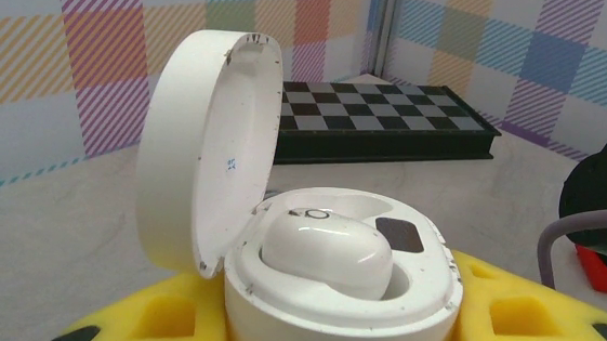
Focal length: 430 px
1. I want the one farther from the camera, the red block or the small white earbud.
The farther one is the red block.
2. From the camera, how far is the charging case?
Roughly 5.6 centimetres.
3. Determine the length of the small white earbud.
close to 2.0 centimetres
